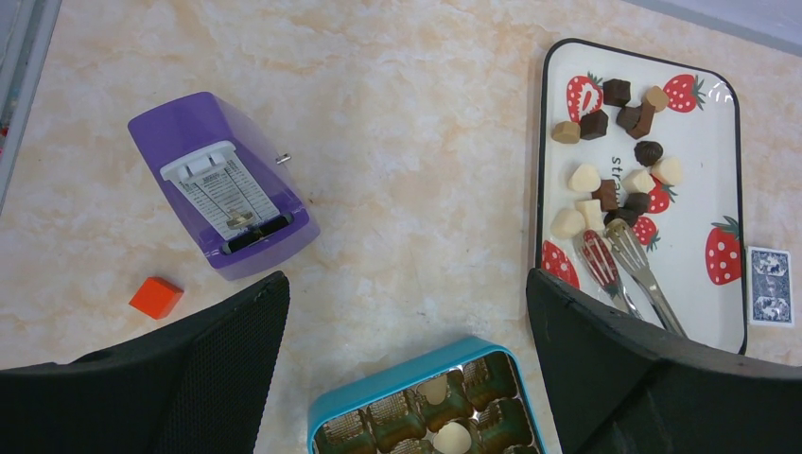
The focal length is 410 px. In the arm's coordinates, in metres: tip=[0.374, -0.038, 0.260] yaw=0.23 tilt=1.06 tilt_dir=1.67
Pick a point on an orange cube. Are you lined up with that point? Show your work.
Orange cube: at (157, 297)
Where the gripper would land if it went straight down: (348, 292)
Gap right in the picture ≈ -0.153 m
Gap up in the picture ≈ -0.005 m
Picture right, in the arm's axes = (cos(yaw), sin(yaw)) = (cos(0.23), sin(0.23)) = (0.974, 0.228)
Picture up, in the arm's axes = (-sin(yaw), cos(yaw)) = (-0.228, 0.974)
Move = gap right × picture right + gap up × picture up = -0.153 × (0.974, 0.228) + (-0.005) × (-0.228, 0.974) = (-0.148, -0.040) m
Target = tip + move = (0.374, -0.038) + (-0.148, -0.040) = (0.226, -0.078) m
Distance to move = √((-0.148)² + (-0.040)²) = 0.153 m
Lined up (within 0.02 m)? 0.153 ≥ 0.02, so no
